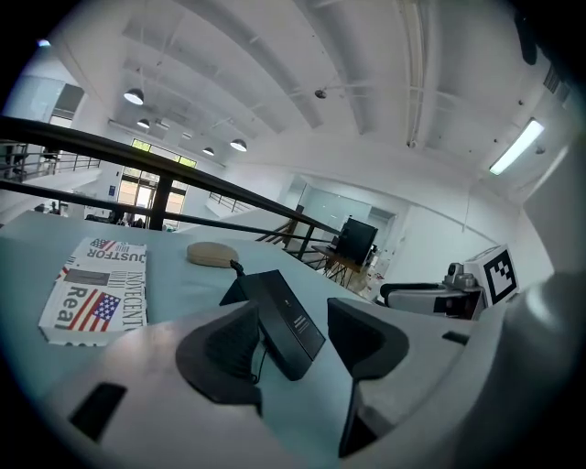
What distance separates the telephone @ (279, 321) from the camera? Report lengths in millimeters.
Estimated at 212 mm.

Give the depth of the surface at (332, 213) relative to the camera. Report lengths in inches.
About 190.3 in.

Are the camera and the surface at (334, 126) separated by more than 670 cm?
No.

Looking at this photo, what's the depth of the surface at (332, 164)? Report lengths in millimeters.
Its depth is about 3285 mm.

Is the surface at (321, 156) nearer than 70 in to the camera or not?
No.

